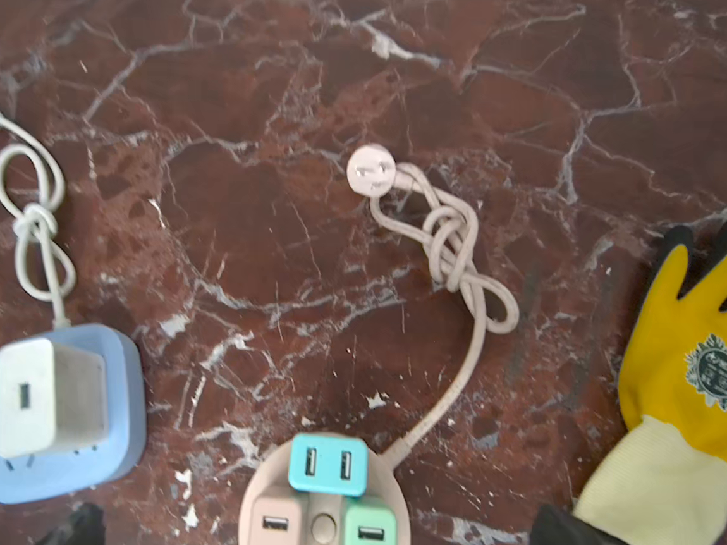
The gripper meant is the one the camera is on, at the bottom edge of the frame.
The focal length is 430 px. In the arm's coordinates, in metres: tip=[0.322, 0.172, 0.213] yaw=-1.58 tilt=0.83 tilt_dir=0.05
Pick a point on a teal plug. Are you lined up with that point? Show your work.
Teal plug: pixel (326, 463)
Where the gripper would land if it went straight down: (335, 485)
Error right in the picture ≈ -0.005 m
Error up in the picture ≈ 0.009 m
Picture right, in the arm's axes = (cos(yaw), sin(yaw)) = (cos(-1.58), sin(-1.58)) = (-0.009, -1.000)
Picture up, in the arm's axes = (-sin(yaw), cos(yaw)) = (1.000, -0.009)
Move = error right * picture right + error up * picture up = -0.005 * (-0.009, -1.000) + 0.009 * (1.000, -0.009) = (0.009, 0.005) m
Target = tip + move = (0.322, 0.172) + (0.009, 0.005) = (0.331, 0.177) m
Length of the move = sqrt(0.009^2 + 0.005^2) = 0.010 m
Lined up (within 0.02 m)? 0.010 < 0.02, so yes
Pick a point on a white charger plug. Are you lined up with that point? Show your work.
White charger plug: pixel (30, 398)
Where the gripper would land if it went straight down: (335, 485)
Error right in the picture ≈ -0.161 m
Error up in the picture ≈ 0.039 m
Picture right, in the arm's axes = (cos(yaw), sin(yaw)) = (cos(-1.58), sin(-1.58)) = (-0.009, -1.000)
Picture up, in the arm's axes = (-sin(yaw), cos(yaw)) = (1.000, -0.009)
Move = error right * picture right + error up * picture up = -0.161 * (-0.009, -1.000) + 0.039 * (1.000, -0.009) = (0.040, 0.161) m
Target = tip + move = (0.322, 0.172) + (0.040, 0.161) = (0.362, 0.333) m
Length of the move = sqrt(0.040^2 + 0.161^2) = 0.166 m
Lined up (within 0.02 m)? 0.166 >= 0.02, so no
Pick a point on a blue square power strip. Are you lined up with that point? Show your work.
Blue square power strip: pixel (122, 398)
Where the gripper would land if it went straight down: (335, 485)
Error right in the picture ≈ -0.140 m
Error up in the picture ≈ 0.045 m
Picture right, in the arm's axes = (cos(yaw), sin(yaw)) = (cos(-1.58), sin(-1.58)) = (-0.009, -1.000)
Picture up, in the arm's axes = (-sin(yaw), cos(yaw)) = (1.000, -0.009)
Move = error right * picture right + error up * picture up = -0.140 * (-0.009, -1.000) + 0.045 * (1.000, -0.009) = (0.046, 0.140) m
Target = tip + move = (0.322, 0.172) + (0.046, 0.140) = (0.368, 0.312) m
Length of the move = sqrt(0.046^2 + 0.140^2) = 0.147 m
Lined up (within 0.02 m)? 0.147 >= 0.02, so no
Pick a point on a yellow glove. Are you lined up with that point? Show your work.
Yellow glove: pixel (721, 370)
Where the gripper would land if it went straight down: (335, 485)
Error right in the picture ≈ 0.241 m
Error up in the picture ≈ 0.060 m
Picture right, in the arm's axes = (cos(yaw), sin(yaw)) = (cos(-1.58), sin(-1.58)) = (-0.009, -1.000)
Picture up, in the arm's axes = (-sin(yaw), cos(yaw)) = (1.000, -0.009)
Move = error right * picture right + error up * picture up = 0.241 * (-0.009, -1.000) + 0.060 * (1.000, -0.009) = (0.058, -0.242) m
Target = tip + move = (0.322, 0.172) + (0.058, -0.242) = (0.380, -0.070) m
Length of the move = sqrt(0.058^2 + (-0.242)^2) = 0.249 m
Lined up (within 0.02 m)? 0.249 >= 0.02, so no
